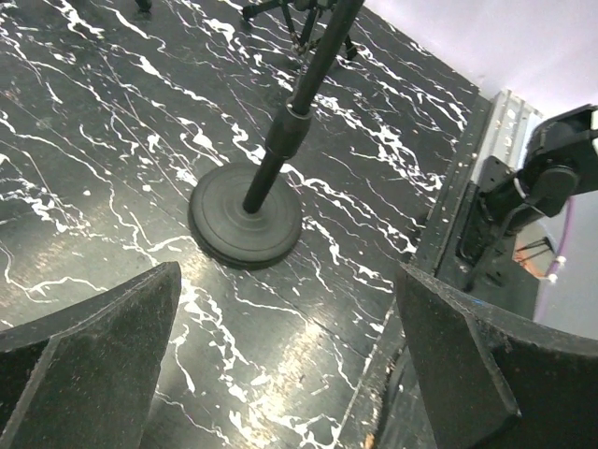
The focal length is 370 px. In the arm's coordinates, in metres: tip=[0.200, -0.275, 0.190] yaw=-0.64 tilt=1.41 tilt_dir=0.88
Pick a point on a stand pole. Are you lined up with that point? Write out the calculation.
Stand pole: at (290, 128)
Where the gripper would land if lowered straight down: (217, 353)
Offset right in the image ≈ 0.010 m
Offset up in the image ≈ 0.112 m
Image right, in the arm's axes = (cos(yaw), sin(yaw)) = (cos(-0.64), sin(-0.64)) = (0.802, -0.597)
Image up, in the arm's axes = (-sin(yaw), cos(yaw)) = (0.597, 0.802)
Move = offset right * image right + offset up * image up = 0.010 * (0.802, -0.597) + 0.112 * (0.597, 0.802) = (0.075, 0.084) m
Goal = tip + move = (0.200, -0.275) + (0.075, 0.084) = (0.275, -0.191) m
Distance to move = sqrt(0.075^2 + 0.084^2) = 0.113 m
Lined up (within 0.02 m)? 0.113 >= 0.02, so no
